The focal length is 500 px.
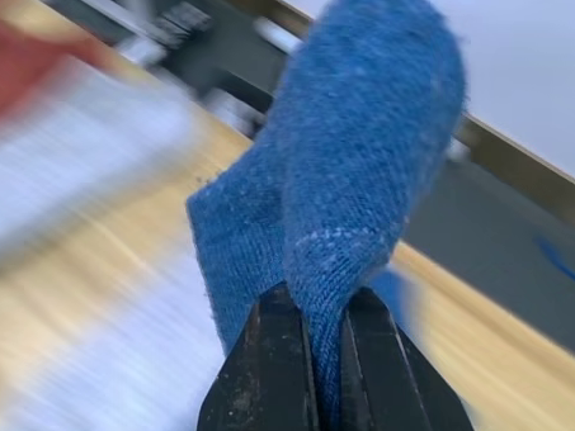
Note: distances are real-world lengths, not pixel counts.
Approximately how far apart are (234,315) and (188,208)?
0.03 m

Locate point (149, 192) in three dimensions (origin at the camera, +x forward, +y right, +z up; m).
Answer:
(0.293, -0.082, 0.014)

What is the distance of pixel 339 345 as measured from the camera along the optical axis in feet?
0.24

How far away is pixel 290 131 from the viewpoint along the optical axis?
101mm

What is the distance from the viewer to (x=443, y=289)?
0.837 ft

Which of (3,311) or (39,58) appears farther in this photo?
(39,58)

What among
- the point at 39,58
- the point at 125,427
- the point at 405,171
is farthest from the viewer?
the point at 39,58

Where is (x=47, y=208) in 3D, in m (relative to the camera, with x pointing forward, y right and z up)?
(0.279, -0.138, 0.004)

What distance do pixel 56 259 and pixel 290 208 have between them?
217mm

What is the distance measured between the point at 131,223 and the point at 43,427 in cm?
11.5

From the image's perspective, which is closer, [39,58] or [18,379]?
[18,379]

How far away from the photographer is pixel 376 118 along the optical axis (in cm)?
9.0

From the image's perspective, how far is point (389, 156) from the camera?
88 mm

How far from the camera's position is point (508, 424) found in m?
0.22

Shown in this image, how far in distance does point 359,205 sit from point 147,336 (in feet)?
0.61

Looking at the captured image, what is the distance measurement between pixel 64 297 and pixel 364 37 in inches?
8.67

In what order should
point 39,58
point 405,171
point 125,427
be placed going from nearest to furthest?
1. point 405,171
2. point 125,427
3. point 39,58

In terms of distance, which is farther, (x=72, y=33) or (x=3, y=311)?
(x=72, y=33)

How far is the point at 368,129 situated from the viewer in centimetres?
8.9

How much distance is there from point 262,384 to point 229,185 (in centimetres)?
6.4

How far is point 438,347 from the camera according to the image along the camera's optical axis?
238 mm

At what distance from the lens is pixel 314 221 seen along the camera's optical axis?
8.4 centimetres

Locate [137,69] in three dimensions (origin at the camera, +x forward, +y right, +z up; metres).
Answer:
(0.349, -0.105, 0.103)
